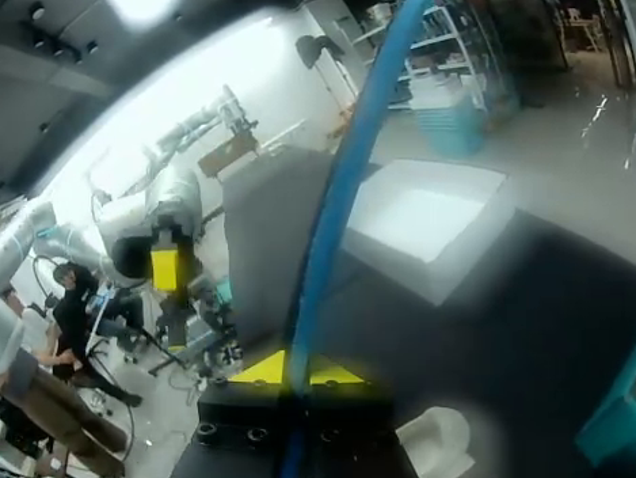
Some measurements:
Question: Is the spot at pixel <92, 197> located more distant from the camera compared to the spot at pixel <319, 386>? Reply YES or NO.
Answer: YES.

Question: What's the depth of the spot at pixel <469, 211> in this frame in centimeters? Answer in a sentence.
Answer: The spot at pixel <469, 211> has a depth from the camera of 46 centimetres.

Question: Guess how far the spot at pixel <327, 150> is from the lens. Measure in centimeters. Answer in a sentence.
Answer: The z-distance from the camera to the spot at pixel <327, 150> is 471 centimetres.

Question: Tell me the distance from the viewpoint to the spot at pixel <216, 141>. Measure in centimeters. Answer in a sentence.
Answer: In camera coordinates, the spot at pixel <216, 141> has a depth of 390 centimetres.

